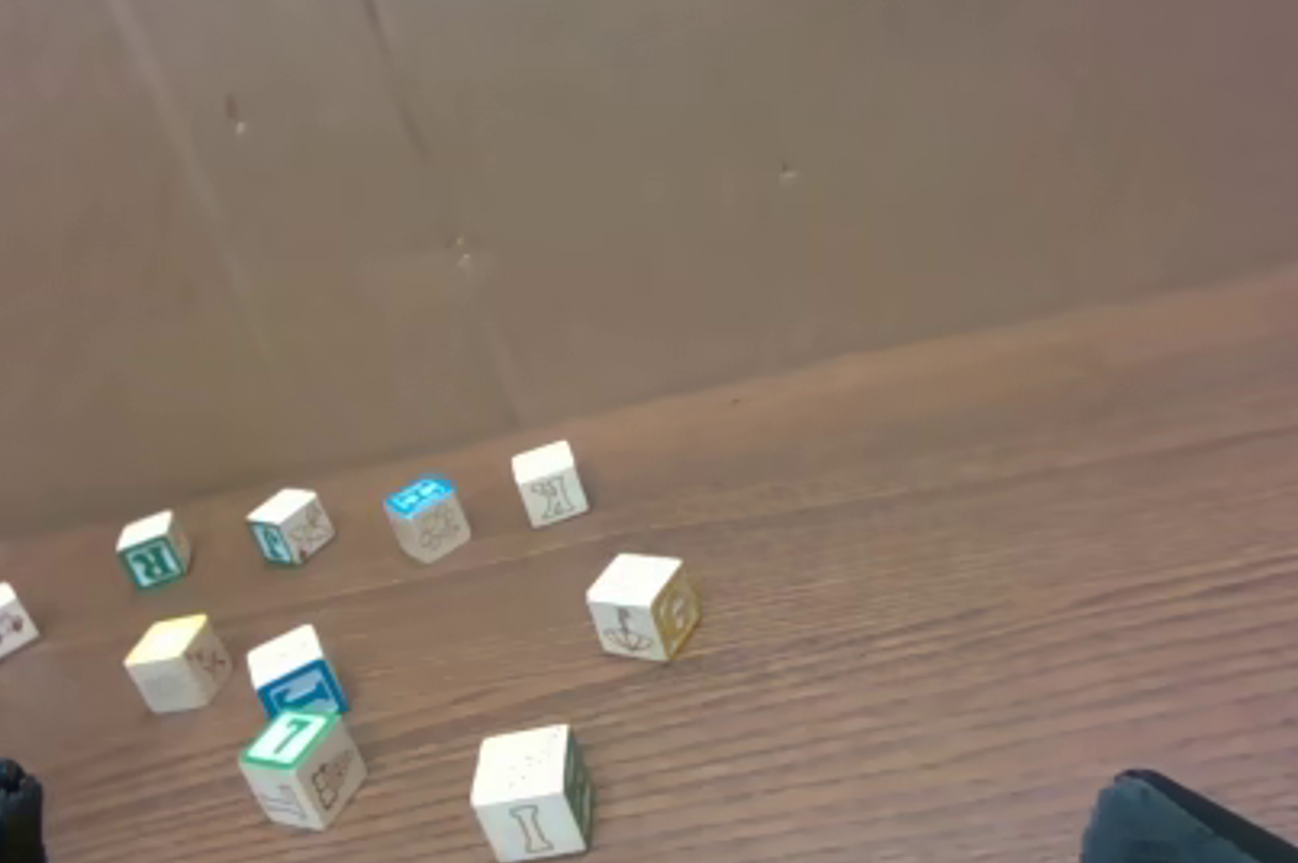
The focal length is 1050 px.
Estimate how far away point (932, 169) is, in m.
0.57
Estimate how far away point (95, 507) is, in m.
0.74
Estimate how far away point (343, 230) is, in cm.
62.1
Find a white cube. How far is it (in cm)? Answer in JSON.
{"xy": [529, 784], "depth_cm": 32.8}
